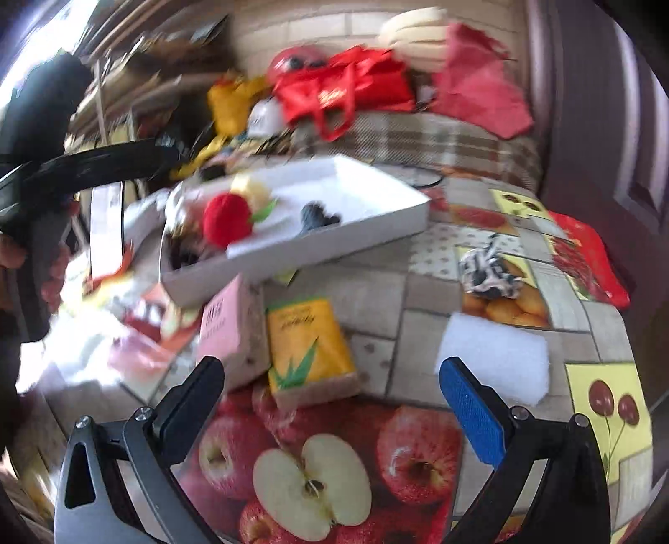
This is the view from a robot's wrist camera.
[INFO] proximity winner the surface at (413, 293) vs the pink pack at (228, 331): the pink pack at (228, 331)
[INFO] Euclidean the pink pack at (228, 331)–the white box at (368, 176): 12.7 inches
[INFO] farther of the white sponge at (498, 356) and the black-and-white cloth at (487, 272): the black-and-white cloth
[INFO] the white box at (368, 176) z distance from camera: 14.6 inches
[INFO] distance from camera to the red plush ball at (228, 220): 9.4 inches
